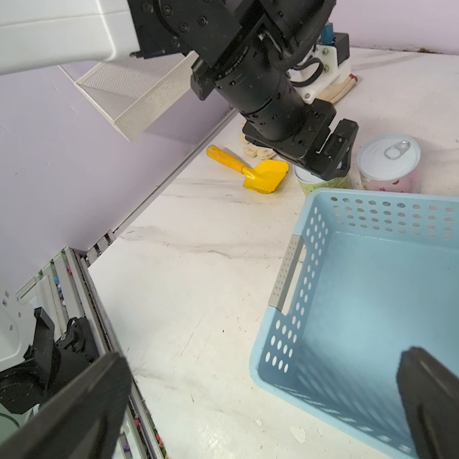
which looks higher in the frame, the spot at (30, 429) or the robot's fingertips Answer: In the frame, the robot's fingertips appear higher than the spot at (30, 429).
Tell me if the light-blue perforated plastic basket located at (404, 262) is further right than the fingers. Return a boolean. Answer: True
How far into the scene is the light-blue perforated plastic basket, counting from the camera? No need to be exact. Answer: 14 in.
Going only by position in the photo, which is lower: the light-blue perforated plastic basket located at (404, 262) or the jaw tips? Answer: In the photo, the jaw tips appear lower than the light-blue perforated plastic basket located at (404, 262).
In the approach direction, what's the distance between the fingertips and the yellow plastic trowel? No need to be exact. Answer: Still 17 in.
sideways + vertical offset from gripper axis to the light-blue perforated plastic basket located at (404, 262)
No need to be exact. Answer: It's 7 in to the right and 5 in down.
